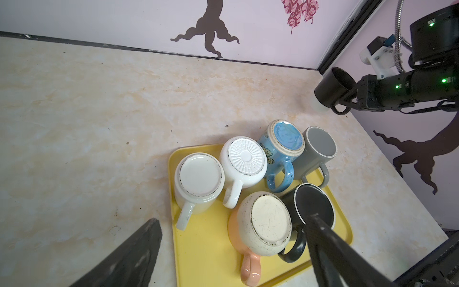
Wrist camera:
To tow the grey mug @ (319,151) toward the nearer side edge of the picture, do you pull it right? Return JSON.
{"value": "yes"}
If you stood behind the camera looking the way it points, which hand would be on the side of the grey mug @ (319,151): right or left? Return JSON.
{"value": "right"}
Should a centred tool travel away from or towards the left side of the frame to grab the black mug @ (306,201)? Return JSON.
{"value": "away from"}
